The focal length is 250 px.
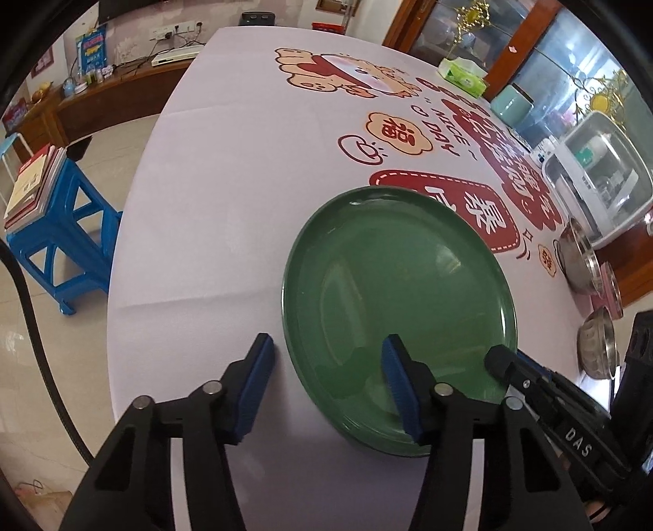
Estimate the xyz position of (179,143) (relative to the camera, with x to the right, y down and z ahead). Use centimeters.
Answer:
(-12.4, -11.4, 16.6)

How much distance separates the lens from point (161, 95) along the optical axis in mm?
1019

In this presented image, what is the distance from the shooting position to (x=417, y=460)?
4.62 inches

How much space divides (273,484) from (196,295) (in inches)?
4.39

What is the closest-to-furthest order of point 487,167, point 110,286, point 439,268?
point 110,286 → point 439,268 → point 487,167

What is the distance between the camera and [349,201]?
155 mm

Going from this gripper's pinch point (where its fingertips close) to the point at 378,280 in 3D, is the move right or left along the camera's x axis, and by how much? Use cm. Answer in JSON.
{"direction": "right", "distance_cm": 3.2}

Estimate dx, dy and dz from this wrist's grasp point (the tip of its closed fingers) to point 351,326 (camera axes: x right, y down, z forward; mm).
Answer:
(14, -8, 4)

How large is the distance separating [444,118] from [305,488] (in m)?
0.48

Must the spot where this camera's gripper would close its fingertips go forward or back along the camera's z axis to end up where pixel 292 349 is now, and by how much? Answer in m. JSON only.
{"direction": "back", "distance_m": 0.019}

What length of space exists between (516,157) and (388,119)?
0.37 m

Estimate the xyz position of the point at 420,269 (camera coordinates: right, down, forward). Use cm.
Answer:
(6.4, -0.5, 16.2)

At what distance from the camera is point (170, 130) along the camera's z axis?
17.0 centimetres

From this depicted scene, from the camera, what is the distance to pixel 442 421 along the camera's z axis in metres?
0.06

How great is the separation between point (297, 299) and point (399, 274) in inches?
2.72

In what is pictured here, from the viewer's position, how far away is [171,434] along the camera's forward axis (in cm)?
6.3

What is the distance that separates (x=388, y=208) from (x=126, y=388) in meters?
0.20

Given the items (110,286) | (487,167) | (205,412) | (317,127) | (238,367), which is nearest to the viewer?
(205,412)

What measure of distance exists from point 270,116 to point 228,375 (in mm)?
227

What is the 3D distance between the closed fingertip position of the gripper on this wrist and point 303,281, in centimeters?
3.5

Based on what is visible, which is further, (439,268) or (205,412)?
(439,268)

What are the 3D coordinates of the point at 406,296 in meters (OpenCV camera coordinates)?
(0.051, 0.012, 0.152)

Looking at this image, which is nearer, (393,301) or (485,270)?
(393,301)

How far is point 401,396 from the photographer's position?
0.278 feet

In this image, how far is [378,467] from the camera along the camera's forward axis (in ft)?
0.37

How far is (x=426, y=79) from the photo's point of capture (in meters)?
0.42

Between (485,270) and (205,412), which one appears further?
(485,270)
